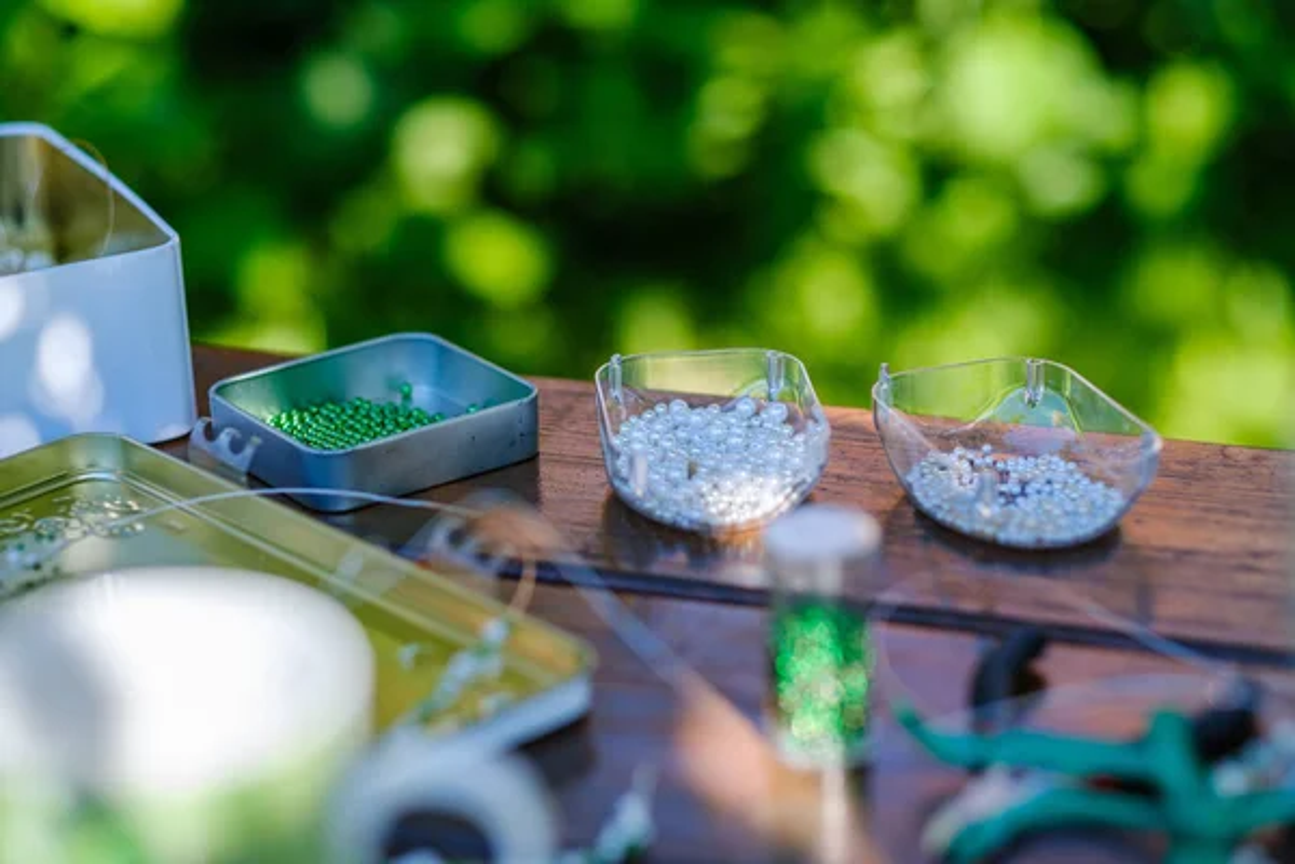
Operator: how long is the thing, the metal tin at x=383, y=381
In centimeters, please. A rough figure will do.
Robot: 8 cm
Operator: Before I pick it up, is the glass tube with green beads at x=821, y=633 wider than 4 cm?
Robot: no
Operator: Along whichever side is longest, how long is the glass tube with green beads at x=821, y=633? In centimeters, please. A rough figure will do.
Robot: 5 cm
